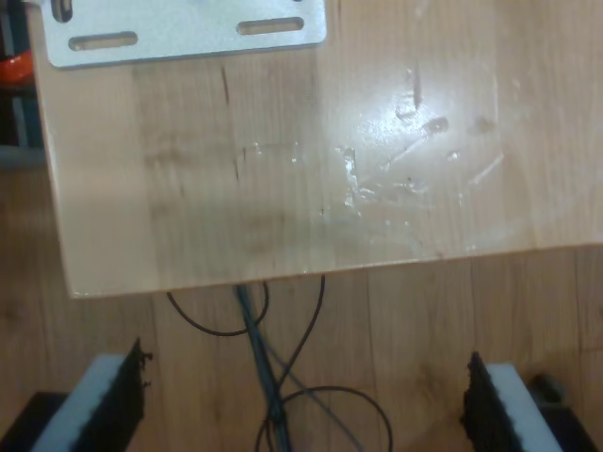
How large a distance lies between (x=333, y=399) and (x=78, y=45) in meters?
0.85

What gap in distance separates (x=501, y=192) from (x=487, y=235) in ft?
0.07

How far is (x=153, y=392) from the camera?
984 mm

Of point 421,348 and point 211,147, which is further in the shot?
point 421,348

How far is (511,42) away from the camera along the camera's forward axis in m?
0.28

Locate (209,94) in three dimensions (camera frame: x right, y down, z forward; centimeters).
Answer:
(-4.7, -6.2, 27.4)

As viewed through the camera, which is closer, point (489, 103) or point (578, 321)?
point (489, 103)

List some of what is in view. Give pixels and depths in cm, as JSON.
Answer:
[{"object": "slotted metal bracket", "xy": [185, 34], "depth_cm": 26.5}]

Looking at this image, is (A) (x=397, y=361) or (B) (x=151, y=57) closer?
(B) (x=151, y=57)

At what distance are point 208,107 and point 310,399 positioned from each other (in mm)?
813

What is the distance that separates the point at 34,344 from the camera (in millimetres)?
961

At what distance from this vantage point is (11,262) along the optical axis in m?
0.94

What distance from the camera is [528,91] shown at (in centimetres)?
28.6

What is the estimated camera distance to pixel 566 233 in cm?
29.4

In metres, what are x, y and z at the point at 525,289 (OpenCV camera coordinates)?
(0.375, 0.113, 0.998)

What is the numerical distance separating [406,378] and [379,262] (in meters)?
0.77

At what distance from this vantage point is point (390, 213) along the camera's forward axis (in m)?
0.29

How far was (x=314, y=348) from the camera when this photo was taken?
3.253ft
